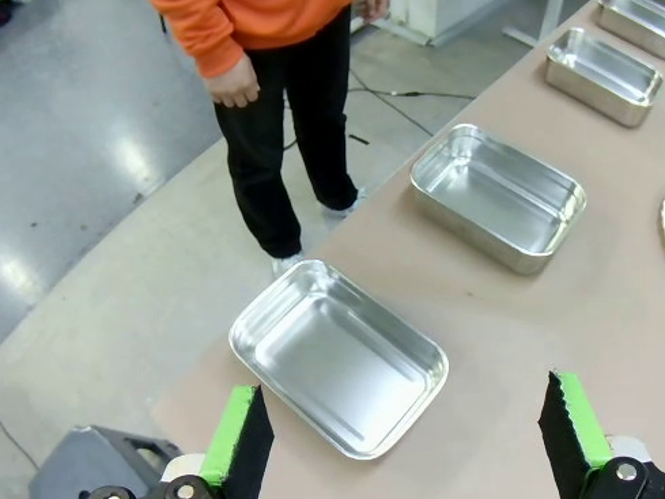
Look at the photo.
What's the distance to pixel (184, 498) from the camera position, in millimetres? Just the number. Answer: 88
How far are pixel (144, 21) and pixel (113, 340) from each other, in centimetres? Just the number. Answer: 205.2
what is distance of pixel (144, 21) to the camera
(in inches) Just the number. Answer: 103.9
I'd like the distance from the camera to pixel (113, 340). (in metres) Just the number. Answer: 1.547
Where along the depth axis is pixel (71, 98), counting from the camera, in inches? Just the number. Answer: 90.4
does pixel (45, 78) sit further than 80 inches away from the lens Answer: yes
